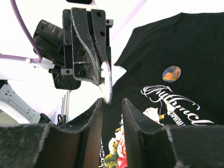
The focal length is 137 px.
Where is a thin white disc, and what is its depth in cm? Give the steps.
Location: (106, 82)
Edges: (105, 102), (106, 61)
Apparent span = sqrt((106 - 105)^2 + (102 - 61)^2) = 41 px
Physical span: about 4.3 cm
Depth = focal length * physical span / apparent span = 137 * 4.3 / 41 = 14.4 cm
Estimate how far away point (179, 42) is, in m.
0.35
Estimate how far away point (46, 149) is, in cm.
3.2
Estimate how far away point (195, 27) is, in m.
0.33
